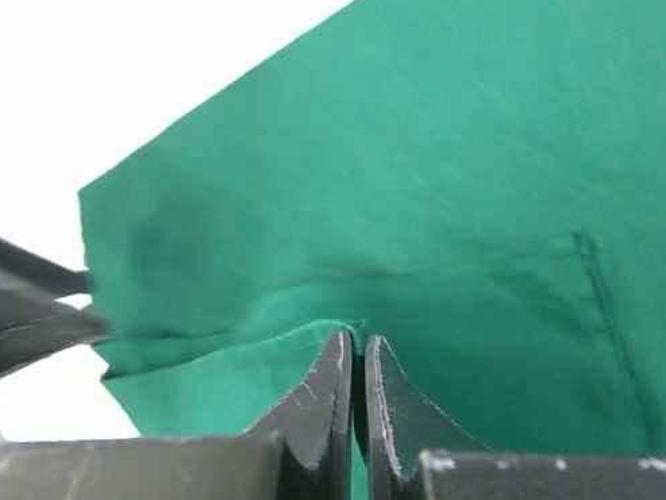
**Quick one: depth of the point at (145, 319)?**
17.2 inches

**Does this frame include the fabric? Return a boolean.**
True

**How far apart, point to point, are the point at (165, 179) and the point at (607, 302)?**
12.9 inches

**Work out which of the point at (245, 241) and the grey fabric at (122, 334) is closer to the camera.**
Not in frame

